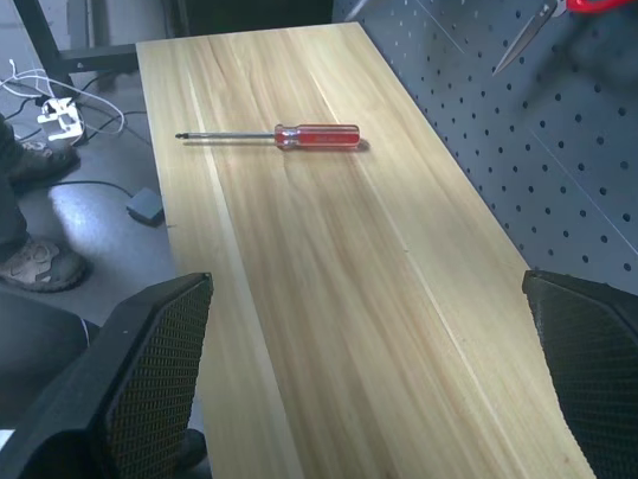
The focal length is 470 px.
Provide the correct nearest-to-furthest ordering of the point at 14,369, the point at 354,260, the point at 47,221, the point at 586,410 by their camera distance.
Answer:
the point at 586,410 → the point at 14,369 → the point at 354,260 → the point at 47,221

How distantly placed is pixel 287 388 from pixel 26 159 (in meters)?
1.253

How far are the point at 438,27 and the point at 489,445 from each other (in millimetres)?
381

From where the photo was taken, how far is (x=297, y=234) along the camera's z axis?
1.333 feet

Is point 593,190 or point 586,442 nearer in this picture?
point 586,442

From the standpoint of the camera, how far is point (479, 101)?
42.4 cm

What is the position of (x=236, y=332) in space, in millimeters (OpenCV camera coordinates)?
(-61, 69, 347)

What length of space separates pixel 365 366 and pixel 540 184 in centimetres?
20.0

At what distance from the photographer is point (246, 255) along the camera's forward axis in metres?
0.388

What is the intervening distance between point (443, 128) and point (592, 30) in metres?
0.200

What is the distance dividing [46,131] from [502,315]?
4.745 ft

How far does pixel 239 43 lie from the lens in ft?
1.931

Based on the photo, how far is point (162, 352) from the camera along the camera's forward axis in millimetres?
75

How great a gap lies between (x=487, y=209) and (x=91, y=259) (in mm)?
1025

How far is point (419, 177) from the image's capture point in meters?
0.462

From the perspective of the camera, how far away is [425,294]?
1.250ft

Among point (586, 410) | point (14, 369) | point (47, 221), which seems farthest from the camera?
point (47, 221)

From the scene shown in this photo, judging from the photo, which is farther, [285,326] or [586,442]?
[285,326]

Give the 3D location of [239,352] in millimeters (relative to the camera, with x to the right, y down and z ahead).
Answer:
(-57, 82, 338)

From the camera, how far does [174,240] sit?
0.393 m

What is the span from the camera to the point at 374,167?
466mm

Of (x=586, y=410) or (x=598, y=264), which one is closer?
(x=586, y=410)

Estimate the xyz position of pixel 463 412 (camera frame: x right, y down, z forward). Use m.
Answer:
(0.102, 0.121, 0.326)
